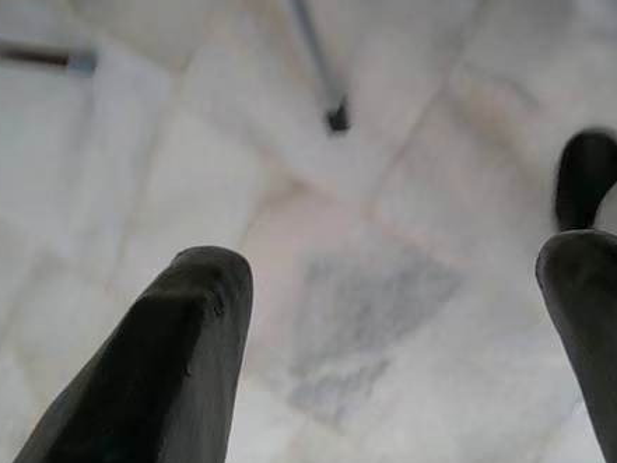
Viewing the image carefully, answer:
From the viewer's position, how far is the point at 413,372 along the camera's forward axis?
62.7 cm

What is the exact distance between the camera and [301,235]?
2.118 feet

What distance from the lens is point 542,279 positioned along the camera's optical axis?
104 mm

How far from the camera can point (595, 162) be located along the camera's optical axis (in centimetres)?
53.6

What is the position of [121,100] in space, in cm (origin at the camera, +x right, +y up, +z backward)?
(-22.2, 15.7, -70.8)

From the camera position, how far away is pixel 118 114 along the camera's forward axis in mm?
712

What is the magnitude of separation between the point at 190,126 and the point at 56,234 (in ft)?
0.835

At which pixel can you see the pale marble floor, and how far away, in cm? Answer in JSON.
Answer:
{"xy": [360, 307], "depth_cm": 63.6}

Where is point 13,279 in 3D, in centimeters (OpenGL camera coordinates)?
(-40.0, -6.5, -81.8)

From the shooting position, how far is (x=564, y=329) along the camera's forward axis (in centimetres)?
9.1

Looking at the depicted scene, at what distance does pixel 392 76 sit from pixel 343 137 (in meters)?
0.083

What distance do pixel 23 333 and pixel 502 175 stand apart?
26.34 inches

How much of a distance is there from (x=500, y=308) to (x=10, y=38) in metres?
0.722

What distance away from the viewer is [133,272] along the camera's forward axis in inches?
28.53

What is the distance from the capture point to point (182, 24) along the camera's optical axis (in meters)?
0.663

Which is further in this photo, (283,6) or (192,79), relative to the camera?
(192,79)

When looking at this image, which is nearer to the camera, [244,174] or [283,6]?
[283,6]
